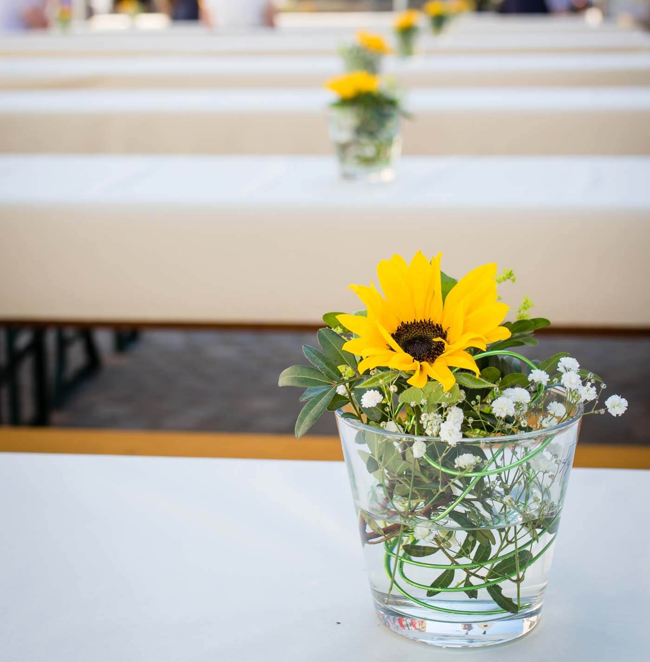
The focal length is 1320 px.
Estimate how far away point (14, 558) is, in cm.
80.5
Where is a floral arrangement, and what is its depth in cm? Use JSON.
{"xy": [451, 445], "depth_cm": 66.1}
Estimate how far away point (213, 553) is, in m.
0.813
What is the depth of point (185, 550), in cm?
81.5
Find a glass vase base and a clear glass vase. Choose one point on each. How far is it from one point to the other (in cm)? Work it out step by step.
Glass vase base: pixel (458, 630), depth ≈ 70.9 cm
Clear glass vase: pixel (459, 528), depth ≈ 68.3 cm
Difference in the image plane ≈ 5.9 cm
Depth difference = 70.9 - 68.3 = 2.6 cm
Distance = √(difference in the image plane² + depth difference²) = √(5.9² + 2.6²) = 6.4 cm
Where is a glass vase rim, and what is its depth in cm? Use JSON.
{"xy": [473, 440], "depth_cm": 66.3}
